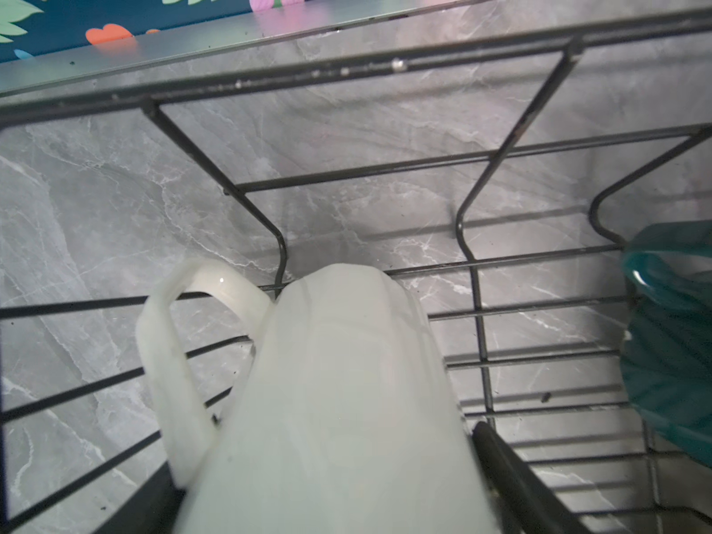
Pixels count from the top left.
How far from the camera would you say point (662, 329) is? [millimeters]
141 mm

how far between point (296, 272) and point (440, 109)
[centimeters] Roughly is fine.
13 cm

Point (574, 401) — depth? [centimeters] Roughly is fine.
18 cm

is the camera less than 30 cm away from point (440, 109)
Yep

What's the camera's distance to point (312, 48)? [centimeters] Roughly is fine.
20 cm

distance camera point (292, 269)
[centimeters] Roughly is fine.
19 cm

